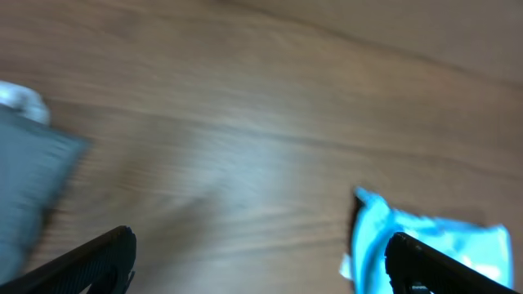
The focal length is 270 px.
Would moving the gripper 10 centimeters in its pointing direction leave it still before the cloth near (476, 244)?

Yes

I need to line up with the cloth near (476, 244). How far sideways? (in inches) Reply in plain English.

The horizontal offset in the image from the tool tip to the cloth near (476, 244) is 11.6 inches right.

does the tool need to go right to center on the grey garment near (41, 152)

No

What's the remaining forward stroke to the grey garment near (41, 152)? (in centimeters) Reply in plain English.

The grey garment near (41, 152) lies ahead of the gripper tips, along the gripper axis, by 12.3 centimeters.

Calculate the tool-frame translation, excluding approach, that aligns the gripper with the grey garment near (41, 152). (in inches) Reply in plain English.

The in-plane displacement from the gripper axis to the grey garment near (41, 152) amounts to 7.2 inches left and 1.1 inches down.

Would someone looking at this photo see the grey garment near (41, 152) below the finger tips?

No.

